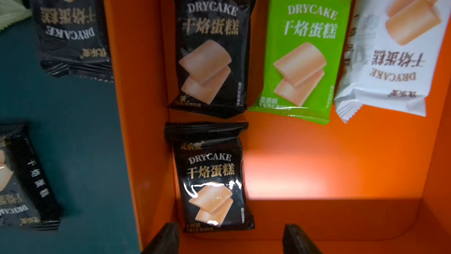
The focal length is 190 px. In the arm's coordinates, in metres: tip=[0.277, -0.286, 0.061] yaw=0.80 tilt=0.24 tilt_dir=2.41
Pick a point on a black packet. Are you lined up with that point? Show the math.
Black packet: at (210, 39)
Going straight down, the gripper lands at: (232, 198)
Offset right in the image ≈ -0.013 m
Offset up in the image ≈ 0.092 m
Image right, in the arm's axes = (cos(yaw), sin(yaw)) = (cos(0.80), sin(0.80)) = (0.697, 0.717)
Image up, in the arm's axes = (-sin(yaw), cos(yaw)) = (-0.717, 0.697)
Move = offset right · image right + offset up · image up = -0.013 · (0.697, 0.717) + 0.092 · (-0.717, 0.697) = (-0.075, 0.055) m
Goal = tip + move = (0.277, -0.286) + (-0.075, 0.055) = (0.202, -0.231) m
Length of the move = √((-0.075)² + 0.055²) = 0.093 m
Lined up (within 0.02 m)? 0.093 ≥ 0.02, so no
